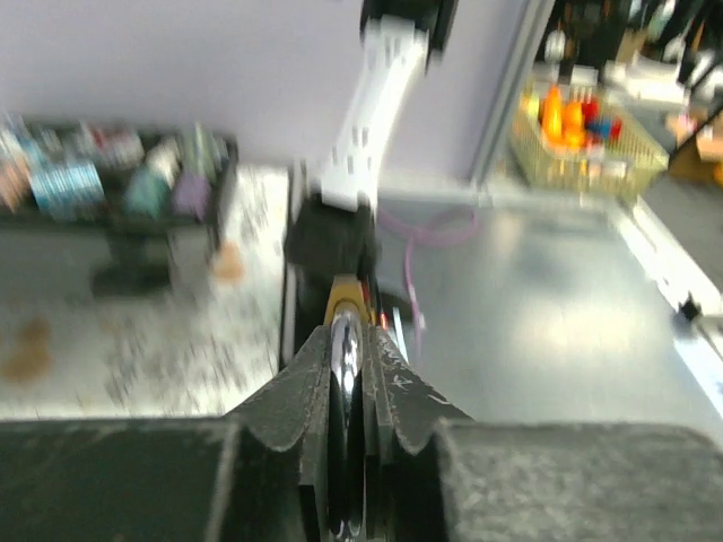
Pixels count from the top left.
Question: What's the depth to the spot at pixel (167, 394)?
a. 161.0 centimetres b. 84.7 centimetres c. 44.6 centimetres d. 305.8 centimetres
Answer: c. 44.6 centimetres

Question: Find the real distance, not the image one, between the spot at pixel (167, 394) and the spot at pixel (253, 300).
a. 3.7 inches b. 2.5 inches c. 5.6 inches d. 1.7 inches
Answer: c. 5.6 inches

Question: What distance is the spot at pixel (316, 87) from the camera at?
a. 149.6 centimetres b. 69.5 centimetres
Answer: b. 69.5 centimetres

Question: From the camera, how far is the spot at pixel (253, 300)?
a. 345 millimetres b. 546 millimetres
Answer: b. 546 millimetres

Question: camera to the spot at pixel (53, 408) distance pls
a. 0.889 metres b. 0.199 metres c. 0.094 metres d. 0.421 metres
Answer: d. 0.421 metres

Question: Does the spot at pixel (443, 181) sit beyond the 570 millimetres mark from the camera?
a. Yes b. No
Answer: a. Yes

